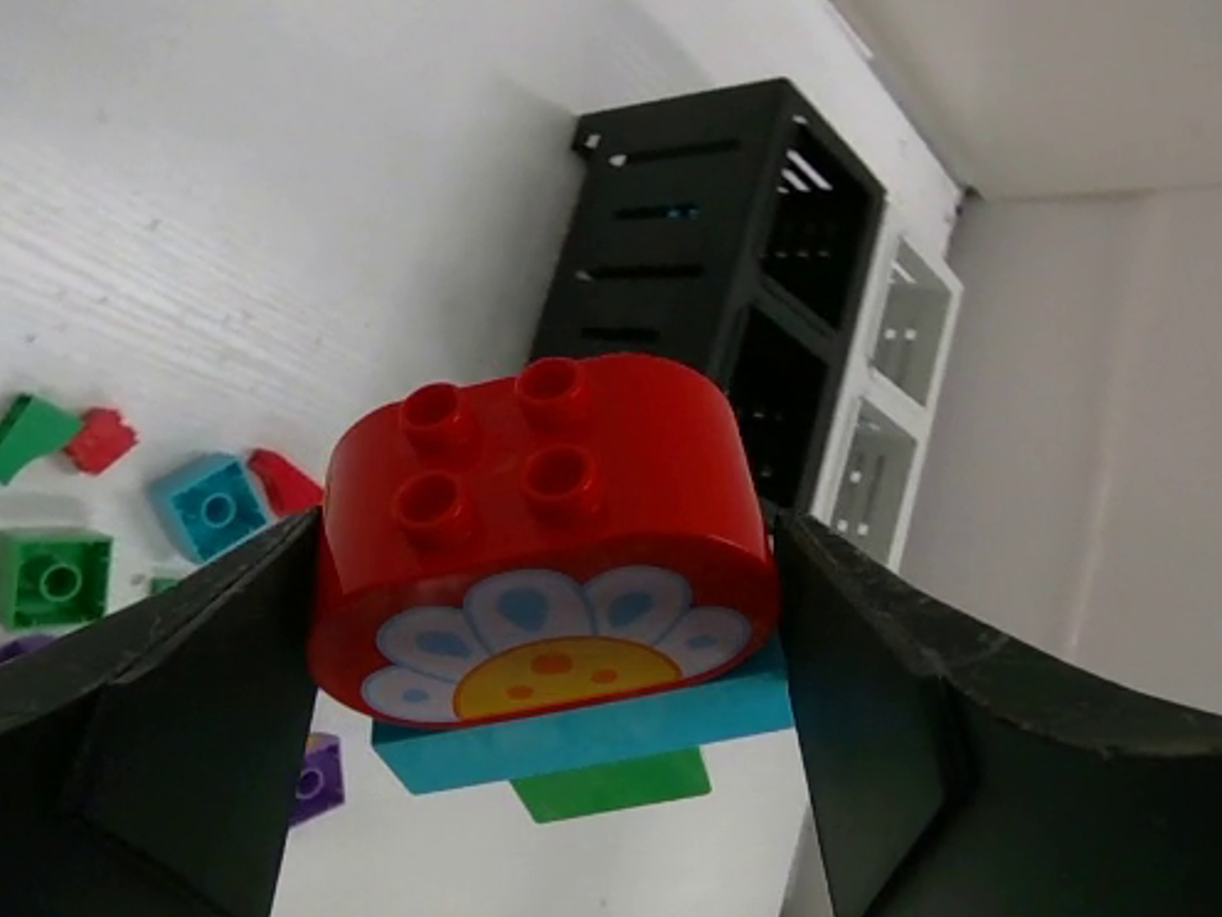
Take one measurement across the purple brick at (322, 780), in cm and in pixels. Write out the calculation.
Actual span ≈ 3.5 cm
Edges: (316, 814), (332, 734)
Span in pixels = √((332 - 316)² + (814 - 734)²) = 82 px
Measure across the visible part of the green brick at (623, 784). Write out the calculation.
Actual span ≈ 3.1 cm
Edges: (523, 802), (705, 770)
Span in pixels = √((705 - 523)² + (802 - 770)²) = 185 px
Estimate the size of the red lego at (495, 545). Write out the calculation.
Actual span ≈ 5.6 cm
Edges: (321, 578), (755, 497)
Span in pixels = √((755 - 321)² + (578 - 497)²) = 441 px
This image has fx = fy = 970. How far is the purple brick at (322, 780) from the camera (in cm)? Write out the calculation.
Distance from the camera = focal length × actual span / span in pixels = 970 × 3.5 / 82 = 41.4 cm
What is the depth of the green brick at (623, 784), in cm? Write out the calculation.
Distance from the camera = focal length × actual span / span in pixels = 970 × 3.1 / 185 = 16.3 cm
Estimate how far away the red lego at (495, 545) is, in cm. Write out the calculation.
Distance from the camera = focal length × actual span / span in pixels = 970 × 5.6 / 441 = 12.3 cm
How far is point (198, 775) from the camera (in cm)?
9.8
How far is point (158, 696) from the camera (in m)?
0.090
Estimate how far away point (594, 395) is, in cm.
12.9
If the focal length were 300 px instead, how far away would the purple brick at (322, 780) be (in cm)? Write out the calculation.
Distance from the camera = focal length × actual span / span in pixels = 300 × 3.5 / 82 = 12.8 cm
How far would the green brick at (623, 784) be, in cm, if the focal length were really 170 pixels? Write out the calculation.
Distance from the camera = focal length × actual span / span in pixels = 170 × 3.1 / 185 = 2.8 cm
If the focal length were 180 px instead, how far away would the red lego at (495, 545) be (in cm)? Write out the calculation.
Distance from the camera = focal length × actual span / span in pixels = 180 × 5.6 / 441 = 2.3 cm
